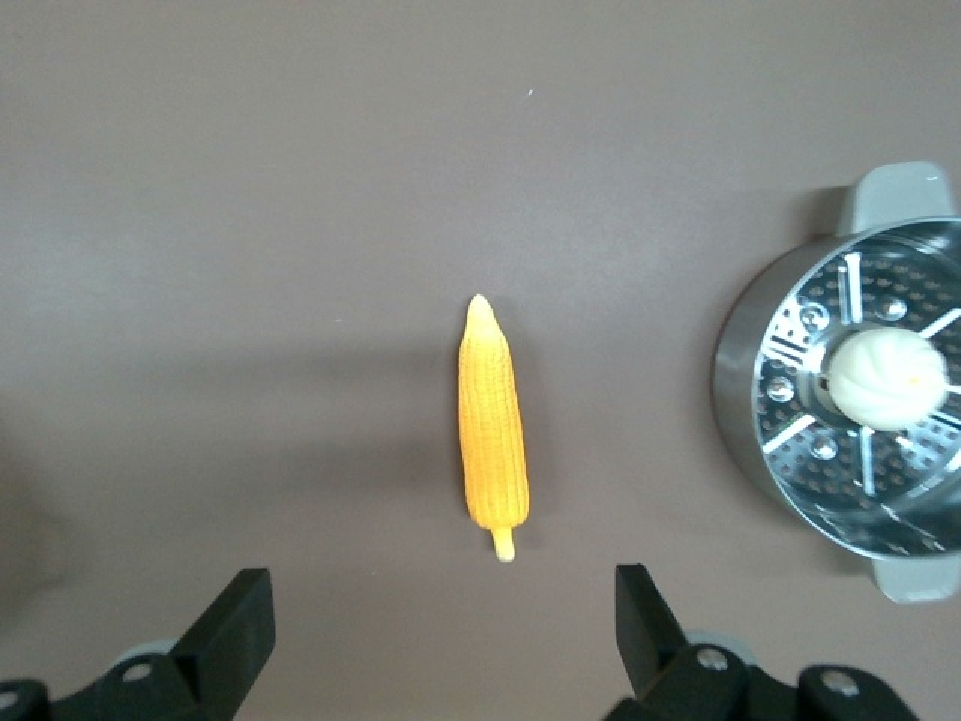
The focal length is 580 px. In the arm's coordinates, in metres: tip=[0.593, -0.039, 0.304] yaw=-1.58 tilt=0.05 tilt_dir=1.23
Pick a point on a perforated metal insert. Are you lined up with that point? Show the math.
Perforated metal insert: pixel (886, 452)
Spot straight below the gripper: (483, 408)
Gap right in the image ≈ 0.318 m
Gap up in the image ≈ -0.045 m
Image right, in the arm's axes = (cos(yaw), sin(yaw)) = (cos(-1.58), sin(-1.58)) = (-0.009, -1.000)
Image up, in the arm's axes = (-sin(yaw), cos(yaw)) = (1.000, -0.009)
Move = gap right × image right + gap up × image up = 0.318 × (-0.009, -1.000) + (-0.045) × (1.000, -0.009) = (-0.048, -0.318) m
Target = tip + move = (0.593, -0.039) + (-0.048, -0.318) = (0.545, -0.357) m
Distance to move = √((-0.048)² + (-0.318)²) = 0.322 m
Lined up (within 0.02 m)? 0.322 ≥ 0.02, so no
